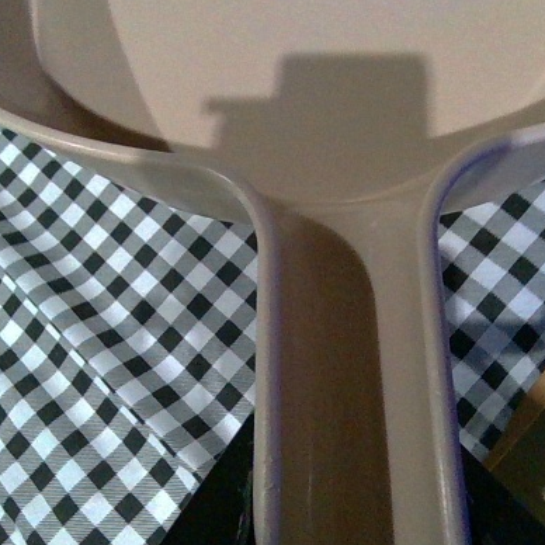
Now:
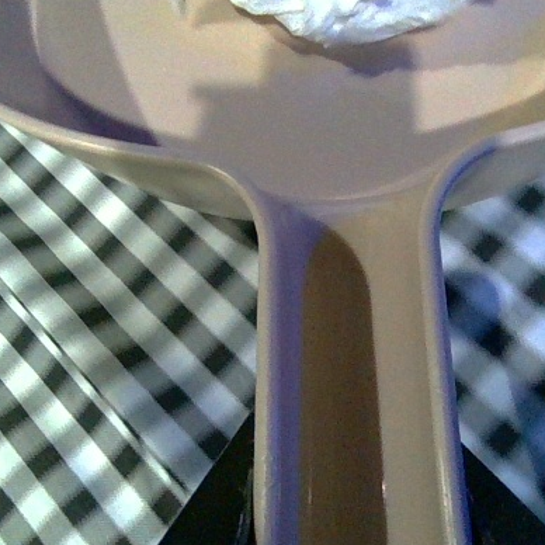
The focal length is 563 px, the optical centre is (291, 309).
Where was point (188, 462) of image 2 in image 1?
[146, 406]
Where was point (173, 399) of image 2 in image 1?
[137, 366]
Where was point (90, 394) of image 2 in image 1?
[81, 365]
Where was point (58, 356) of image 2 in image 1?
[59, 340]
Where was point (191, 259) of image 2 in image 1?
[152, 269]
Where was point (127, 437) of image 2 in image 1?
[107, 394]
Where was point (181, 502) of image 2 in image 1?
[144, 436]
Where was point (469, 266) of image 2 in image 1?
hidden
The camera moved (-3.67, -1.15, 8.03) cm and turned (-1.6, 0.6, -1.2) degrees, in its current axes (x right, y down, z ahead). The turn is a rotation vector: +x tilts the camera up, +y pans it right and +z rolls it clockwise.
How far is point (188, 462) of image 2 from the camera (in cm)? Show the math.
Same point in image 1: (146, 406)
Lens distortion: small
Without the rotation = (146, 406) rotated by (1.6, -0.6, 1.2) degrees = (139, 387)
Shift in y = 387 - 462 = -75 px
Pixels from centre = 387 - 309 = 78 px
Depth = (focal length * move down - pixels from centre * move ahead) / shift = (563 * (-1.15) - 78 * 8.03) / (-75) = (-647.45 - 626.34) / (-75) = -1273.79 / (-75) = 17.0 cm
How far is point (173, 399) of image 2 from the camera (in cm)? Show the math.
Same point in image 1: (137, 366)
Lens distortion: small
Without the rotation = (137, 366) rotated by (1.6, -0.6, 1.2) degrees = (130, 347)
Shift in y = 347 - 399 = -52 px
Pixels from centre = 347 - 309 = 38 px
Depth = (focal length * move down - pixels from centre * move ahead) / shift = (563 * (-1.15) - 38 * 8.03) / (-52) = (-647.45 - 305.14) / (-52) = -952.59 / (-52) = 18.3 cm
